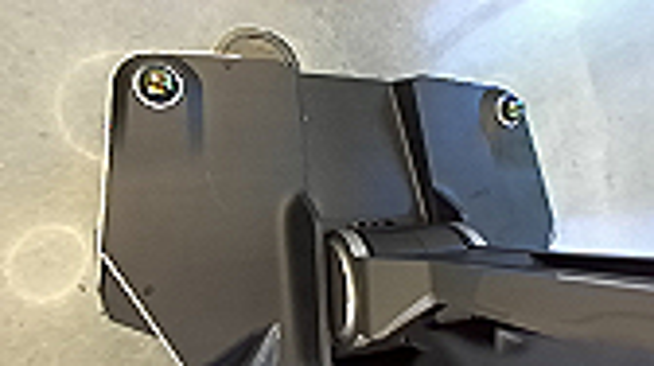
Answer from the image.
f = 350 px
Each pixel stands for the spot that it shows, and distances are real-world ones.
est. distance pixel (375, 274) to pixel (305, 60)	61 cm
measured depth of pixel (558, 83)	109 cm
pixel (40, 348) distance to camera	60 cm
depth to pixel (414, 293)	32 cm
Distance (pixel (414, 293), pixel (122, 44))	71 cm
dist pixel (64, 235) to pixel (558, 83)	133 cm
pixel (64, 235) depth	63 cm
